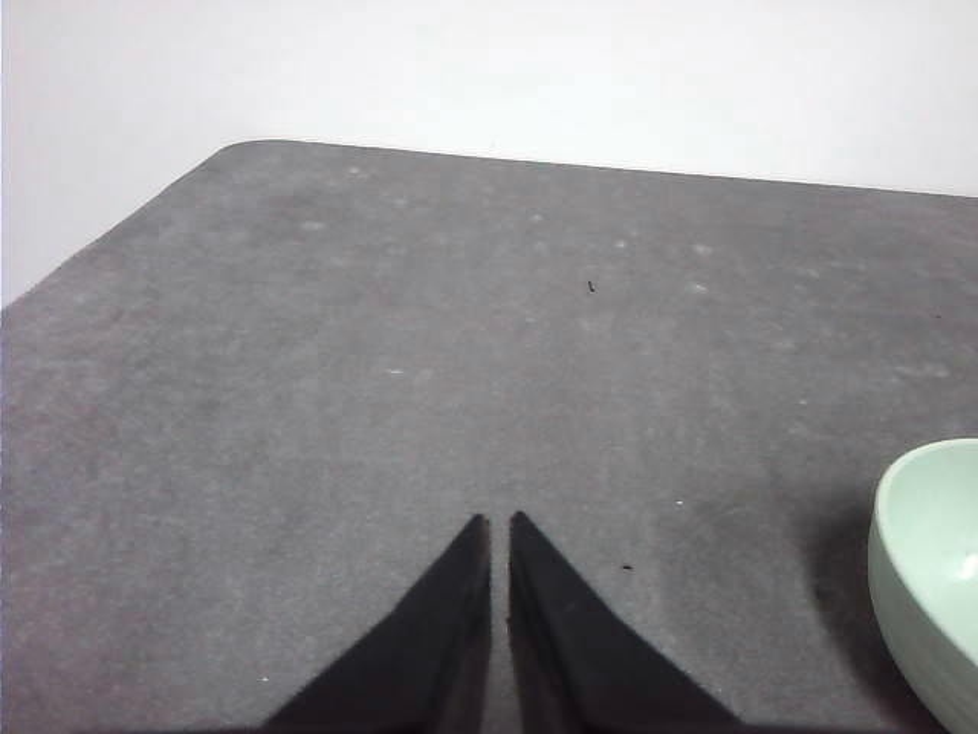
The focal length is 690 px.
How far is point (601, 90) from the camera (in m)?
0.662
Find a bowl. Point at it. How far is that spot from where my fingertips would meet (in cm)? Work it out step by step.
Where the fingertips would meet: at (506, 534), depth ≈ 12.3 cm
Bowl: at (925, 516), depth ≈ 25.5 cm
Forward = object depth - fingertip depth = 25.5 - 12.3 = 13.2 cm
Right of the fingertips ≈ 15.4 cm
Down from the fingertips ≈ 2.5 cm
Straight-line distance = sqrt(forward^2 + right^2 + down^2) = sqrt(13.2^2 + 15.4^2 + 2.5^2) = 20.4 cm
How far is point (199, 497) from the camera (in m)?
0.283
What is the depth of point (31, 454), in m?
0.297
